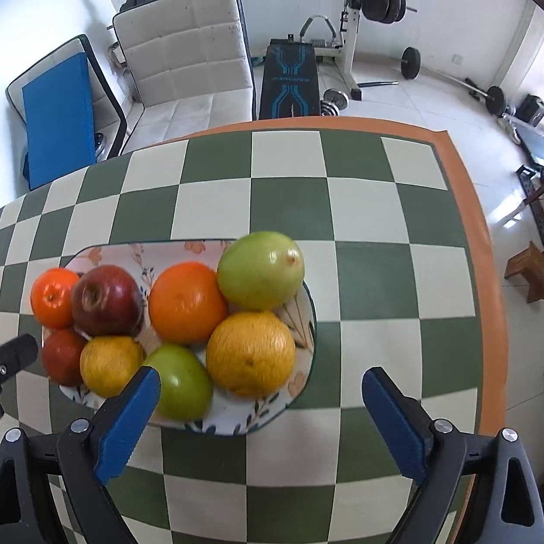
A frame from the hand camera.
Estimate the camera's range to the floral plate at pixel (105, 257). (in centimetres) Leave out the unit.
23.4
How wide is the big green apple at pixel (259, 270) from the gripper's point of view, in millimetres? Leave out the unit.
58
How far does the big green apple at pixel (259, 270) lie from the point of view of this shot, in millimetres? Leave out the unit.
167
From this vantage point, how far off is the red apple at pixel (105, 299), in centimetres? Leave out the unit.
18.2
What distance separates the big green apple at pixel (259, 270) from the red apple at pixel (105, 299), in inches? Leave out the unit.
4.8
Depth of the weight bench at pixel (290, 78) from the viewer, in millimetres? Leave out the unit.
1040
